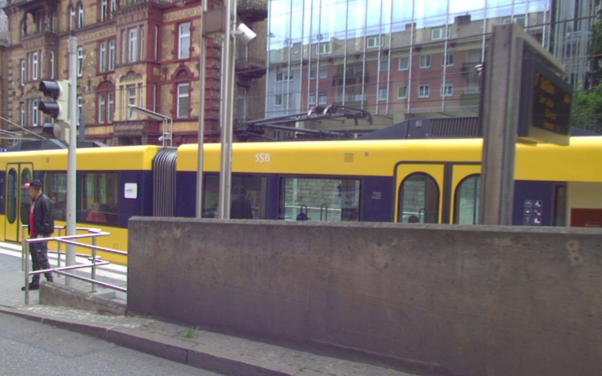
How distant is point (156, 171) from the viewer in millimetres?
10466

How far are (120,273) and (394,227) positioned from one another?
7.33 metres

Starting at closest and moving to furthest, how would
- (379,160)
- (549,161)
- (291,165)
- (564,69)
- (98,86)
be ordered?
(549,161) → (379,160) → (291,165) → (564,69) → (98,86)

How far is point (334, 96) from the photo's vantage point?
99.8 ft

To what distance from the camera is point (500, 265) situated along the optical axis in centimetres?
367

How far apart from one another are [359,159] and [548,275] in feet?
14.4

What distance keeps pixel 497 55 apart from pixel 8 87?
176 ft

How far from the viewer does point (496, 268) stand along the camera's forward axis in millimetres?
3695

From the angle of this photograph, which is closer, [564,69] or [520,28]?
[520,28]

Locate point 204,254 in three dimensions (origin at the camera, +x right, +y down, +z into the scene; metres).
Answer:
(-0.96, 0.64, 5.13)

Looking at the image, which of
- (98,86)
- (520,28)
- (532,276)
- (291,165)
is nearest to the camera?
(532,276)

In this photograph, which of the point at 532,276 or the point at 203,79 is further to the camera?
the point at 203,79

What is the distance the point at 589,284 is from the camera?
3415 mm

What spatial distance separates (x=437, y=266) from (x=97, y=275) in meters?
7.39

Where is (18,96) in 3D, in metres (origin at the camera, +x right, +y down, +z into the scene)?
(-25.18, -7.98, 44.18)

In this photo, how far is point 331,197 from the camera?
35.7ft

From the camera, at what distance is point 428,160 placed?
7.23 meters

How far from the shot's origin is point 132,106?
20.3 metres

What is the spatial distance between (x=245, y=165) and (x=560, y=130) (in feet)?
14.9

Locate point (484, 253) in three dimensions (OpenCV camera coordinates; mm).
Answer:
(1212, 426, 3752)

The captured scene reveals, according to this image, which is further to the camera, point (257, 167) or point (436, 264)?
point (257, 167)

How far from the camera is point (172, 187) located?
9931 mm

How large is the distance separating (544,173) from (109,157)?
821cm
